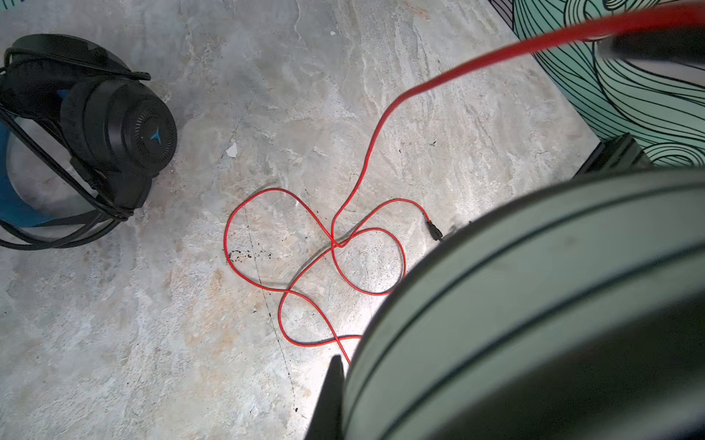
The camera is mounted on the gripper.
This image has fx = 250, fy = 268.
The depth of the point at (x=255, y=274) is 331 millimetres.
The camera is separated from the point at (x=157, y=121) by 280 millimetres.
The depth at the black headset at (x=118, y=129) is 241 millimetres.
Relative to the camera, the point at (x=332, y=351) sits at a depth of 336 millimetres.
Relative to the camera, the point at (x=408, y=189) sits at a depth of 393 millimetres.
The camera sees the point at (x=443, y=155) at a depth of 415 millimetres.
